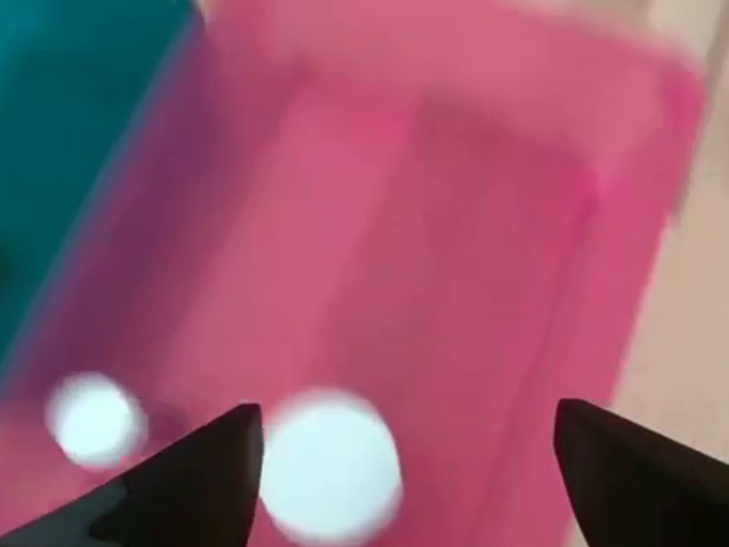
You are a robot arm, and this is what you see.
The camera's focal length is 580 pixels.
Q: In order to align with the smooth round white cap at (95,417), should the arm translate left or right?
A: Left
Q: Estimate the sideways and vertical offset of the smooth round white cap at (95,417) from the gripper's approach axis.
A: 3.7 inches left, 1.4 inches down
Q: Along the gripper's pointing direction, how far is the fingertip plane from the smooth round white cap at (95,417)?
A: Approximately 2.6 inches
